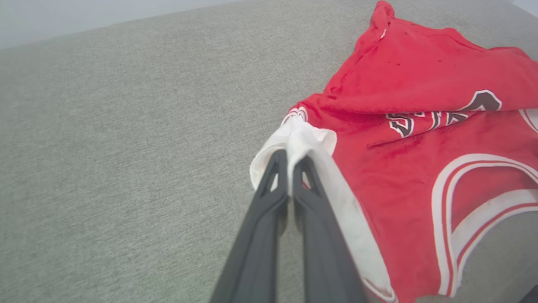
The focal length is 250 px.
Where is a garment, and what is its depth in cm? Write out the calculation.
Location: (458, 121)
Endpoints: (339, 70), (515, 214)
Apparent span = sqrt((515 - 339)^2 + (214 - 70)^2) = 227 px
Actual span: about 22.3 cm
Depth = focal length * actual span / apparent span = 250 * 22.3 / 227 = 24.6 cm
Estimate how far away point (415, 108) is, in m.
0.241
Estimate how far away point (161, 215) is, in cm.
18.7
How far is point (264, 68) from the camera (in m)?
0.293
